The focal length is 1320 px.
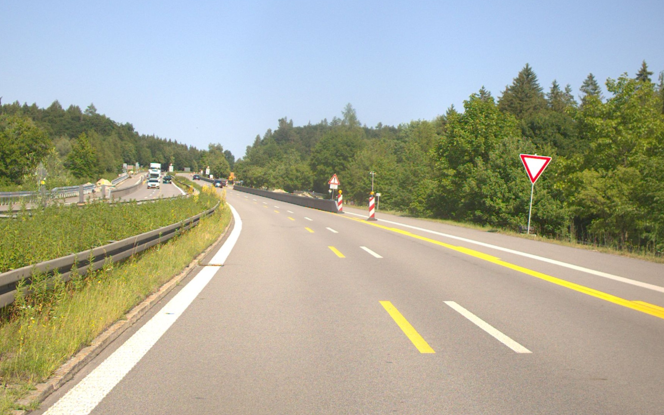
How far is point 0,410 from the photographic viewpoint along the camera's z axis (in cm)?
838

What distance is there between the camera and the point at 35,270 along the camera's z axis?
483 inches

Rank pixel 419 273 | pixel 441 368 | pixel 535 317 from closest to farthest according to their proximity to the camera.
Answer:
pixel 441 368 < pixel 535 317 < pixel 419 273

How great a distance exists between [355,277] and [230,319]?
7.13 meters

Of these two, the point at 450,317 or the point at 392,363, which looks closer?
the point at 392,363

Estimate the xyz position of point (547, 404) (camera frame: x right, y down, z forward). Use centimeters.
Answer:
(153, 138, 935)

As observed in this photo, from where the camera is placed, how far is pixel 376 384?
10.3 metres

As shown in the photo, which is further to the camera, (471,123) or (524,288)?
(471,123)

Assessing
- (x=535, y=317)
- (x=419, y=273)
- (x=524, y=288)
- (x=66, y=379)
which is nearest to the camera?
(x=66, y=379)

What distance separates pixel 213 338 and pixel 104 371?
2.59 m

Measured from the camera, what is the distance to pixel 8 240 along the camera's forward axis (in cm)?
1243

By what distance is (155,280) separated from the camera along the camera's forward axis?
1813 cm

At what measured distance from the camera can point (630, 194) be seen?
4523 cm

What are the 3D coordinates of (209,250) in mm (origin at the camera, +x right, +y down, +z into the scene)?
(-2534, 880, 27297)

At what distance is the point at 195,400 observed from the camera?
9438 millimetres

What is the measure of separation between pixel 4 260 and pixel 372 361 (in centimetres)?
346

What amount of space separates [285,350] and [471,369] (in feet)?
6.95

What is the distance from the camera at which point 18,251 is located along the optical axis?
12.0 m

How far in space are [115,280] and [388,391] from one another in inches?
257

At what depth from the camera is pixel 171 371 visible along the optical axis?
10.9 m

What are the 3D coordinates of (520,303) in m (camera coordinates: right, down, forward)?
(2.51, 1.27, 17.58)

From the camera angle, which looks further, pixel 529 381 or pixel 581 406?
pixel 529 381

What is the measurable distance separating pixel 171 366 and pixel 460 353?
2.74m
